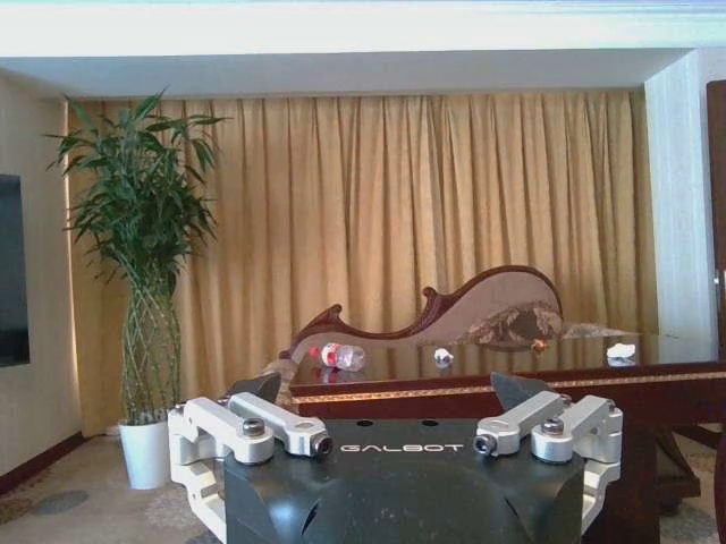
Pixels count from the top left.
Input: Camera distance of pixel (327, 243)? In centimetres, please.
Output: 318.8
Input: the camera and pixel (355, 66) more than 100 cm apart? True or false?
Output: True
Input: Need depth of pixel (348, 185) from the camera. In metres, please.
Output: 3.215
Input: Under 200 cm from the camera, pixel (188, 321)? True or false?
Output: False
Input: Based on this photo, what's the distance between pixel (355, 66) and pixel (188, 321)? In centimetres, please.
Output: 198.8
